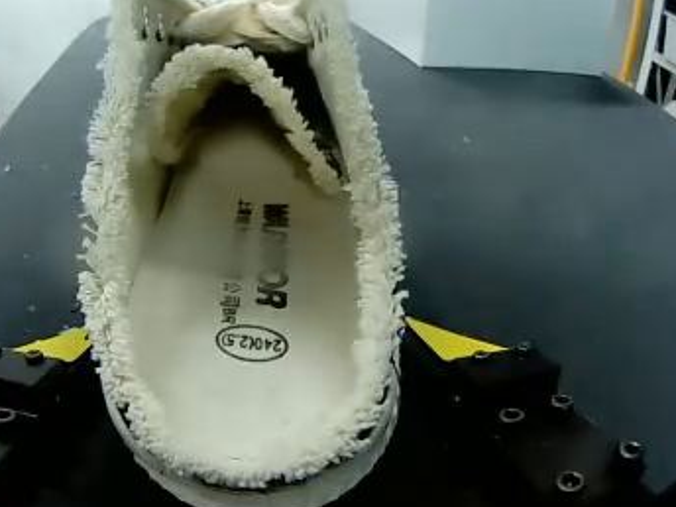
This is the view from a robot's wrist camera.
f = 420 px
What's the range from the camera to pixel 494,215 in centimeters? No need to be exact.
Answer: 19
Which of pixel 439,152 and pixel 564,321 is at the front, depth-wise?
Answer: pixel 564,321
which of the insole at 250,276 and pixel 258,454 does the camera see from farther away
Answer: insole at 250,276
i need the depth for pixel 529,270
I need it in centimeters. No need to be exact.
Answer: 17
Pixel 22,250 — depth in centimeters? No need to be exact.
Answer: 14
